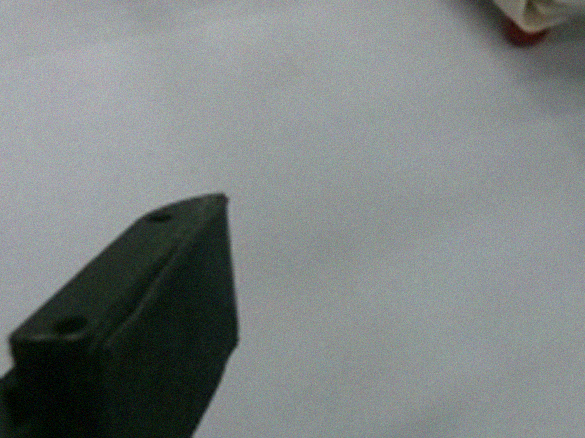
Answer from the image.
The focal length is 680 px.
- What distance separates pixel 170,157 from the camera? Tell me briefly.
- Close to 20.5 cm.
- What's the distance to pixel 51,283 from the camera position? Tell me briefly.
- 18.0 cm or so.
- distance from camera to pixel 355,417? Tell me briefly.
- Close to 15.5 cm.
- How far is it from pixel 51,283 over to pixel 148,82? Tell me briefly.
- approx 7.4 cm
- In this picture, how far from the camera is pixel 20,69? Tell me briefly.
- Depth: 22.9 cm.
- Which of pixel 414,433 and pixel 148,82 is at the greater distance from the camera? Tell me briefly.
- I think pixel 148,82.
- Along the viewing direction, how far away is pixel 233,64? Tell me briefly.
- I'd estimate 23.0 cm.
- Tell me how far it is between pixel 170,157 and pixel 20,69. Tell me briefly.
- I'd say 6.1 cm.
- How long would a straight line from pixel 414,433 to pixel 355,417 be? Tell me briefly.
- I get 1.4 cm.
